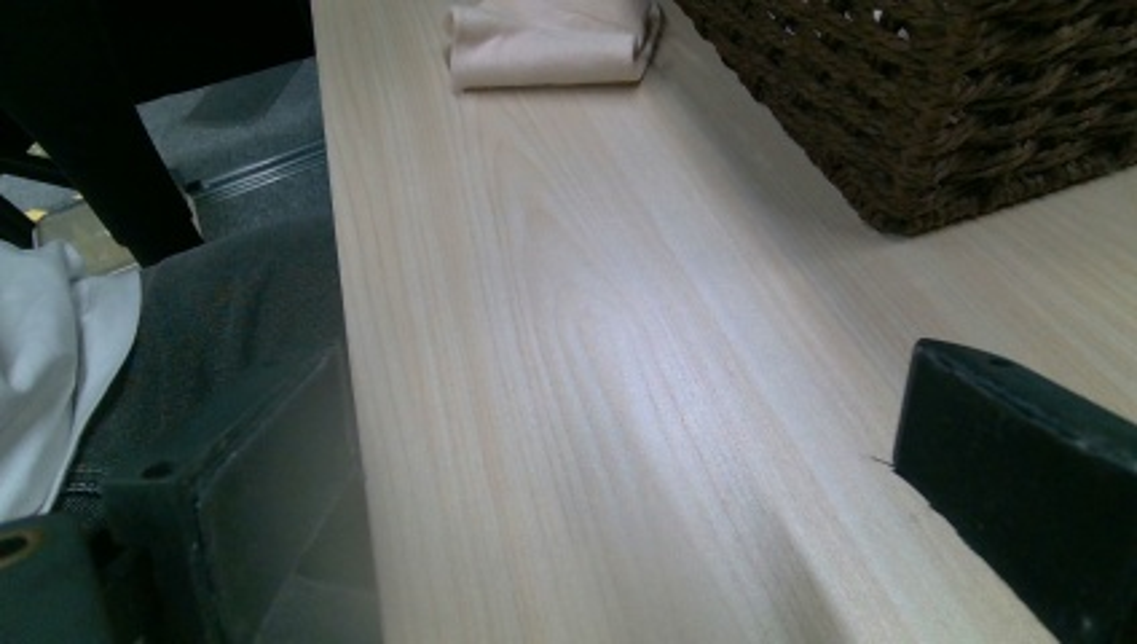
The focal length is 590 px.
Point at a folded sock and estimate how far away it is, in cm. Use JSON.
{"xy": [543, 46], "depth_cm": 24.6}
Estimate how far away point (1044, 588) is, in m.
0.068
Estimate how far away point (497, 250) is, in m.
0.198
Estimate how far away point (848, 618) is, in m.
0.122
